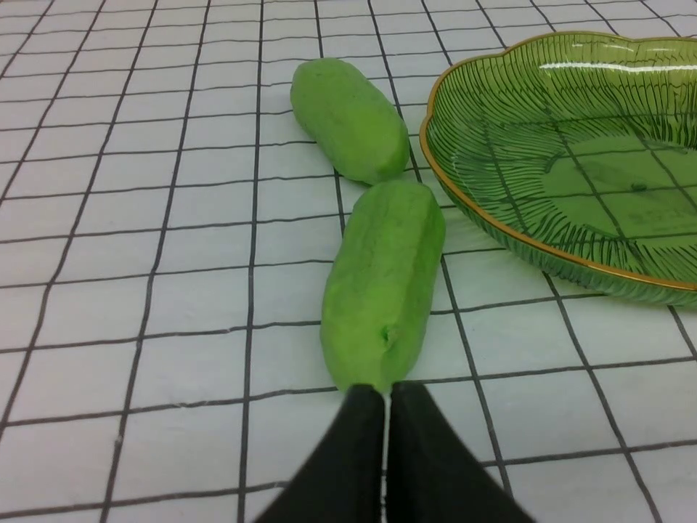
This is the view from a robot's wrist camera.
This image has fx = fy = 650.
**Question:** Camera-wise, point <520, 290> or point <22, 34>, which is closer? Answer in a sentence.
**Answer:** Of the two, point <520, 290> and point <22, 34>, the one nearest the camera is point <520, 290>.

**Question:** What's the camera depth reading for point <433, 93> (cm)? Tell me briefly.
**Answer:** The depth at point <433, 93> is 37.4 cm.

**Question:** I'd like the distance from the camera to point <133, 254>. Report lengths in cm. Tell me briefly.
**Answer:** Point <133, 254> sits 33.8 cm from the camera.

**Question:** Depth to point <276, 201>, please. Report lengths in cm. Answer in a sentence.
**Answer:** From the viewpoint of this photo, point <276, 201> is 36.7 cm away.

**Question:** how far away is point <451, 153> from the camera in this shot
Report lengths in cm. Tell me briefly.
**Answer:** The depth at point <451, 153> is 37.3 cm.

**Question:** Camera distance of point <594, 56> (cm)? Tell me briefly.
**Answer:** Point <594, 56> sits 42.1 cm from the camera.

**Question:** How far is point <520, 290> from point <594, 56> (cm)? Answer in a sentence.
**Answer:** Measured in 3D, the distance from point <520, 290> to point <594, 56> is 20.0 cm.

